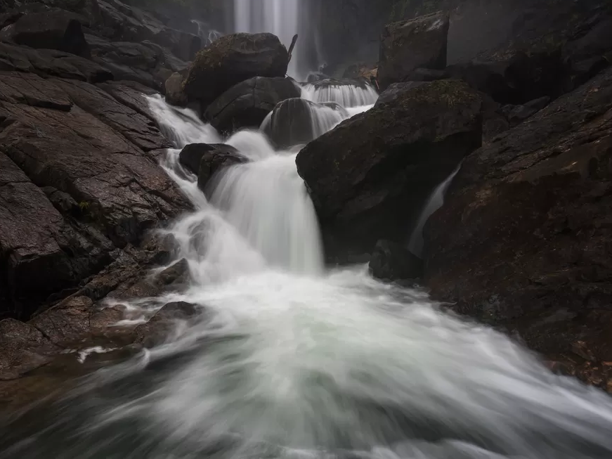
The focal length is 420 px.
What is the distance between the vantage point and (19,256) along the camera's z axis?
5642mm

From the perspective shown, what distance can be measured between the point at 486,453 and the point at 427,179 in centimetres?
550

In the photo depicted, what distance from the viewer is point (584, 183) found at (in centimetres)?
593

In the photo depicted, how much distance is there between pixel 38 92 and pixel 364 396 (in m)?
10.9

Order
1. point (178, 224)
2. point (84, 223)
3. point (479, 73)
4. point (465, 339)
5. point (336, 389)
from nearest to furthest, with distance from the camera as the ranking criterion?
point (336, 389), point (465, 339), point (84, 223), point (178, 224), point (479, 73)

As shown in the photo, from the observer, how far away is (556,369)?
16.5ft

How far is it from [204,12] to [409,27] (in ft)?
76.3

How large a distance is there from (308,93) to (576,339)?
15.3m

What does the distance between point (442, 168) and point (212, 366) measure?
5.68m

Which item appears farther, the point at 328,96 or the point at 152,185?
the point at 328,96

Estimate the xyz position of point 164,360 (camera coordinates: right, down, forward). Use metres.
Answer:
(-1.92, 1.78, 5.37)

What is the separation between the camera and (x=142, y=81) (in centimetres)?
1658

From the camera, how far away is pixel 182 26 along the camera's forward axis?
30381mm

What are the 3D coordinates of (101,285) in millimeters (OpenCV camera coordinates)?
(-3460, 950, 6655)

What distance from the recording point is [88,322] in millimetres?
5820

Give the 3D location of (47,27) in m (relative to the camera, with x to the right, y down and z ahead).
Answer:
(-9.04, -7.02, 14.05)

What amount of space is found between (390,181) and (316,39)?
30950mm

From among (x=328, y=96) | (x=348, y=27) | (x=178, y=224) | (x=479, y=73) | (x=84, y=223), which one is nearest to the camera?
(x=84, y=223)

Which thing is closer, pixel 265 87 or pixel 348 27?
pixel 265 87

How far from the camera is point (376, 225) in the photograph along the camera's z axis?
8.63m

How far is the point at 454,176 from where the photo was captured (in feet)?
26.8

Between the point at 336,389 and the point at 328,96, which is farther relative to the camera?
the point at 328,96

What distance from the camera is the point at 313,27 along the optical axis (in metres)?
35.8
